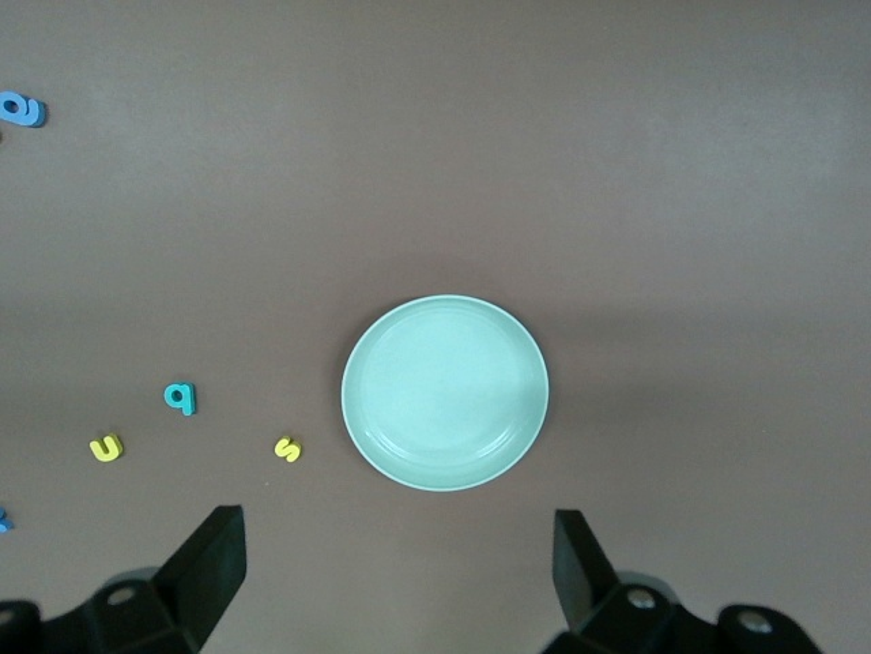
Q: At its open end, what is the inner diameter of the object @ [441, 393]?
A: 188 millimeters.
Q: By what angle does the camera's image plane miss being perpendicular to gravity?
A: 13°.
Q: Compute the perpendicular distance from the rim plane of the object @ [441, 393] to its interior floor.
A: 21 millimeters.
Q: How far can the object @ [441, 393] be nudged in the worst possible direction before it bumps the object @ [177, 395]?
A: 144 millimeters.
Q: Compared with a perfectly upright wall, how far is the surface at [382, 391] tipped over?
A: 86°.
